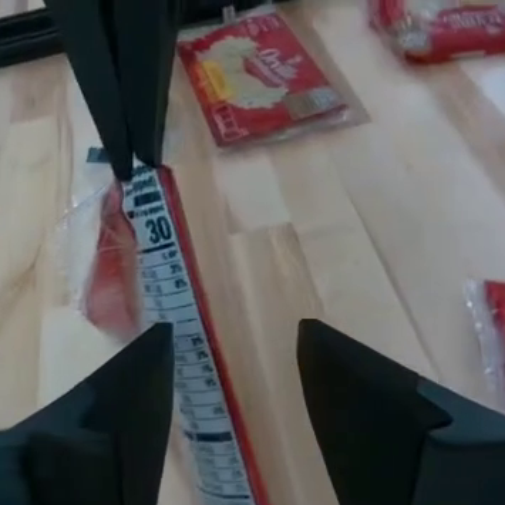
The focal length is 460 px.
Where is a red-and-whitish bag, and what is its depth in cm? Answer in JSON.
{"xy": [438, 30], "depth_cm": 38.7}
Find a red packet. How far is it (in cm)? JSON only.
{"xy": [265, 91], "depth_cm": 38.6}
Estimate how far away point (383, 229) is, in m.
0.30
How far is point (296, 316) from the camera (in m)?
0.28
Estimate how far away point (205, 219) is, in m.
0.34
